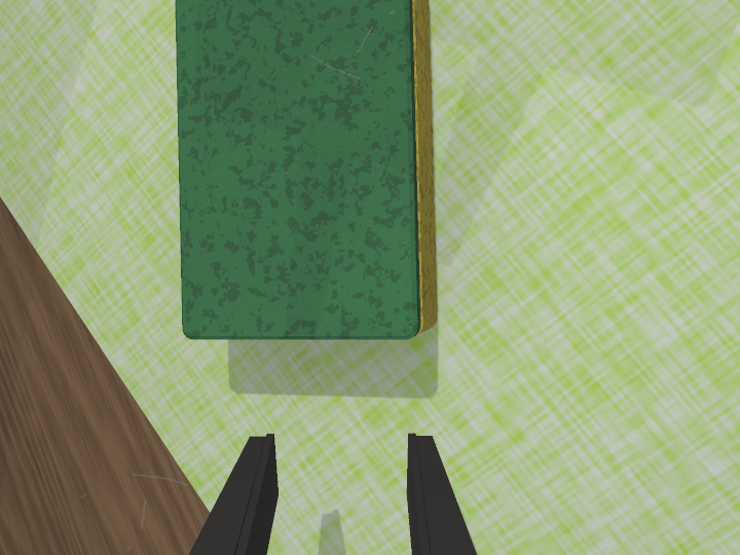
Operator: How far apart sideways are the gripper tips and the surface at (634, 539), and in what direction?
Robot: From here, 8 cm to the right.
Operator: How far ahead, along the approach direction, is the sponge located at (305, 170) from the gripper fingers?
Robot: About 4 cm.
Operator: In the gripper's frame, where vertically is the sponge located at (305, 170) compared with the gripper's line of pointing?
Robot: Just 6 cm up.
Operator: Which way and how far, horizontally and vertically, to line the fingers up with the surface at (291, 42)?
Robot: Move 1 cm to the left and 9 cm up.
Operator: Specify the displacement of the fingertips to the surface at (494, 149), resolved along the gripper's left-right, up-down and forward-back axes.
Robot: Move the gripper 4 cm to the right, 6 cm up and 6 cm forward.
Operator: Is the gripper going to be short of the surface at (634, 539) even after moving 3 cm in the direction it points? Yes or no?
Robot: No.
